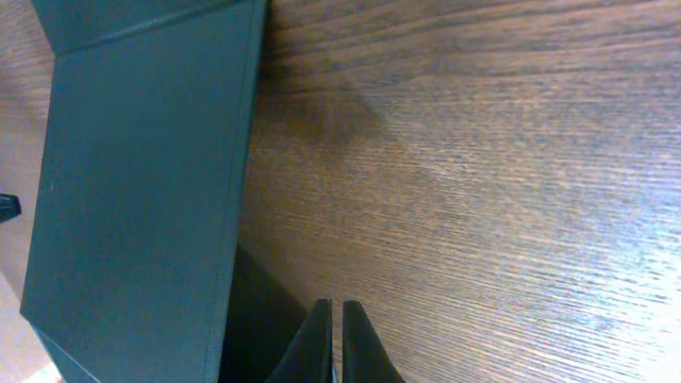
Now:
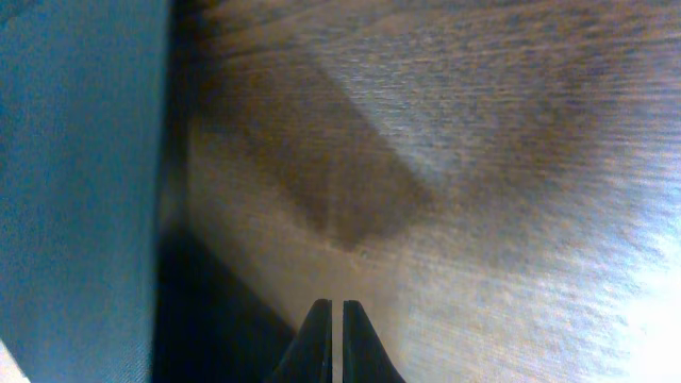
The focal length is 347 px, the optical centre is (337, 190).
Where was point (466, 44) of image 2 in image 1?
[472, 96]
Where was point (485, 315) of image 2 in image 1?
[481, 286]
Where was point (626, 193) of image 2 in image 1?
[570, 191]
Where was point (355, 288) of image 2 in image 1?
[378, 274]
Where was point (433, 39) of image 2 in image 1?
[450, 92]
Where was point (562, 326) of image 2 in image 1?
[534, 288]
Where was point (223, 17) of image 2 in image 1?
[294, 65]
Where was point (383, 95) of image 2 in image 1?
[413, 126]
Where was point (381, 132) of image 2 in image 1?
[409, 151]
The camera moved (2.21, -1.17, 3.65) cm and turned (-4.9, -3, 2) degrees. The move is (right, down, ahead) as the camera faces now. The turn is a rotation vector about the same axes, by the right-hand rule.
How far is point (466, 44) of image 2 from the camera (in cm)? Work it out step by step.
Same point in image 1: (472, 96)
Lens distortion: small
Without the rotation = (472, 96) rotated by (4.9, 3, -2) degrees = (494, 55)
Parallax in x = 494 - 466 = 28 px
Pixels from centre = 494 - 337 = 157 px
Depth = (focal length * move right - pixels from centre * move ahead) / parallax = (347 * 2.21 - 157 * 3.65) / 28 = (766.87 - 573.05) / 28 = 193.82 / 28 = 6.9 cm
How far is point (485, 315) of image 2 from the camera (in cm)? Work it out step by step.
Same point in image 1: (481, 286)
Lens distortion: small
Without the rotation = (481, 286) rotated by (4.9, 3, -2) degrees = (503, 251)
Parallax in y = 251 - 315 = -64 px
Pixels from centre = 251 - 190 = 61 px
Depth = (focal length * move down - pixels from centre * move ahead) / parallax = (347 * (-1.17) - 61 * 3.65) / (-64) = (-405.99 - 222.65) / (-64) = -628.64 / (-64) = 9.8 cm
